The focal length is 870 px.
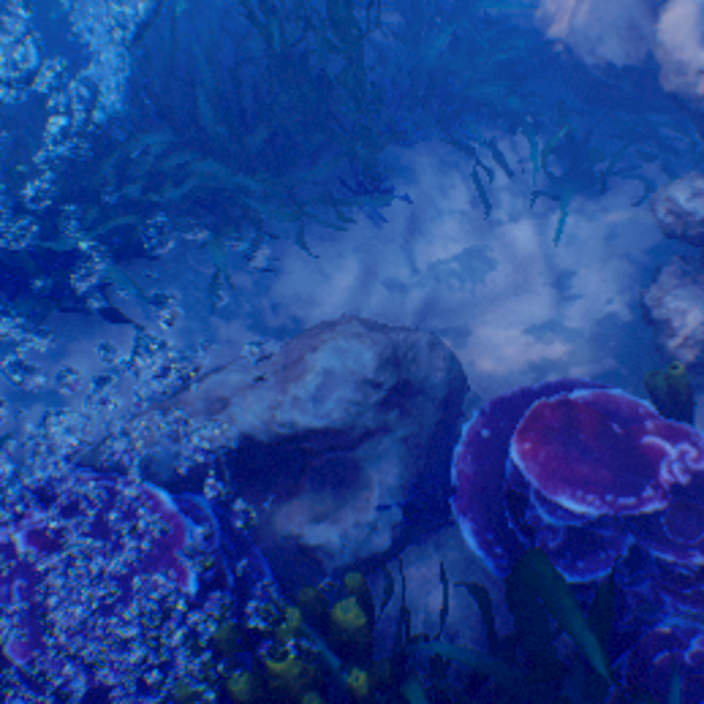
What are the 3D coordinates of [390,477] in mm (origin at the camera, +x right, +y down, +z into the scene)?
(272, 765, 5640)

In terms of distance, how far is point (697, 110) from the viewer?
643cm

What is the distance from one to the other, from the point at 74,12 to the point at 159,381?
4.51m

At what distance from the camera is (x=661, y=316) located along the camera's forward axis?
609 centimetres

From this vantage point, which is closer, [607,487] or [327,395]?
[607,487]

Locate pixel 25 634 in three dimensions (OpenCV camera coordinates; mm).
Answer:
(-1560, 1351, 4669)

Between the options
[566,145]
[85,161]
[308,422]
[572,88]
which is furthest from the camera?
[572,88]

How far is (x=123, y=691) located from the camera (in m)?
4.71

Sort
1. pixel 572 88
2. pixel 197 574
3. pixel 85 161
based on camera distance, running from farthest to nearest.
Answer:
pixel 572 88 → pixel 85 161 → pixel 197 574

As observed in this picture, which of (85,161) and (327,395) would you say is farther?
(85,161)

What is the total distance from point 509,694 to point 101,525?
7.48ft

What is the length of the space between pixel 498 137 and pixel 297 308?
9.14ft

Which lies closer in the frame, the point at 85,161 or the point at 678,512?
the point at 678,512

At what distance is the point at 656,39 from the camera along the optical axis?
6.43 meters

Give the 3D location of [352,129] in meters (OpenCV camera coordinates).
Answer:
(0.03, -1.96, 7.46)

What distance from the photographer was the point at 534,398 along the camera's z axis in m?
5.74

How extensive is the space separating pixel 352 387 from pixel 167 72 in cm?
354

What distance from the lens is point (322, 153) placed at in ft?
25.5

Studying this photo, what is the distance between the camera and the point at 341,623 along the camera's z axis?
470 centimetres

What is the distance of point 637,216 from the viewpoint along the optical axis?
7.45 meters

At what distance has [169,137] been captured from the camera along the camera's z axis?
23.0ft

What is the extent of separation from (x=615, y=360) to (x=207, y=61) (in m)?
4.12

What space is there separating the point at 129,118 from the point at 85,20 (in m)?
2.18
